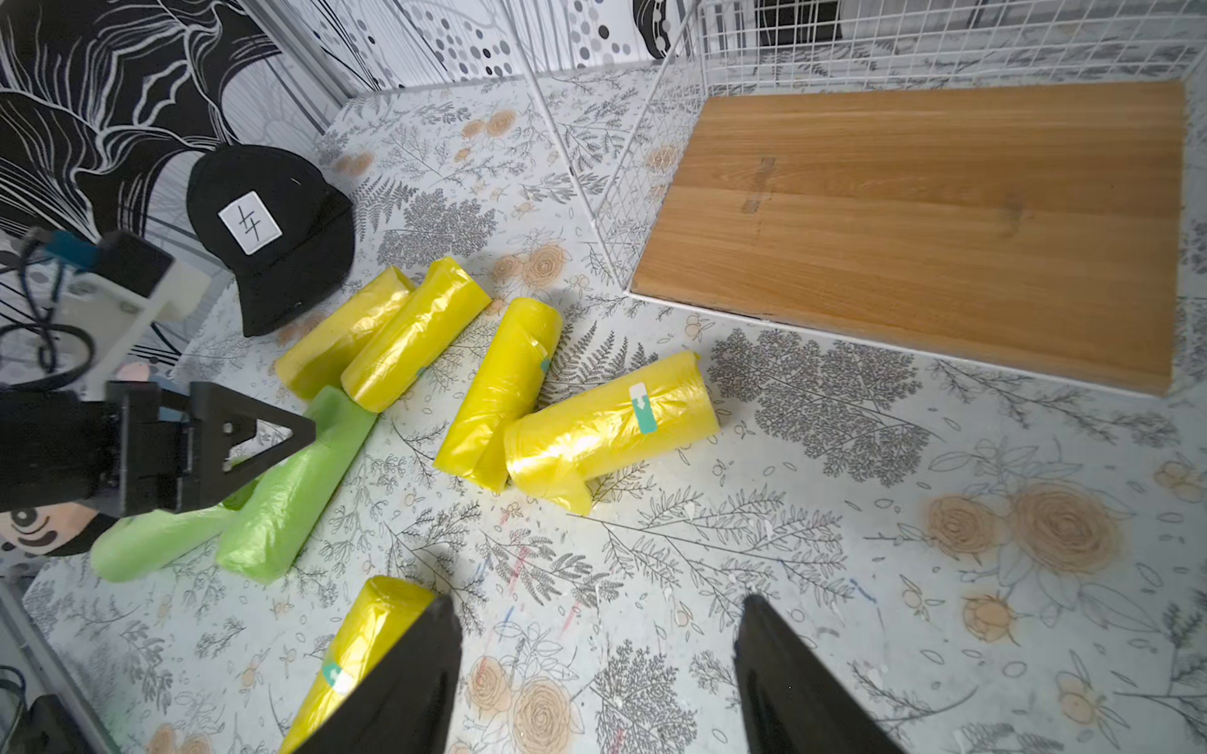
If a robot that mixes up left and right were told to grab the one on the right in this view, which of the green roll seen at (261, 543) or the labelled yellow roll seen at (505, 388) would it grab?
the green roll
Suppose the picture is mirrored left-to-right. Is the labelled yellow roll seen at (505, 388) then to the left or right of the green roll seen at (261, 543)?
left
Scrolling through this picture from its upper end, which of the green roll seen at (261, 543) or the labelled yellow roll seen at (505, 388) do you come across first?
the labelled yellow roll
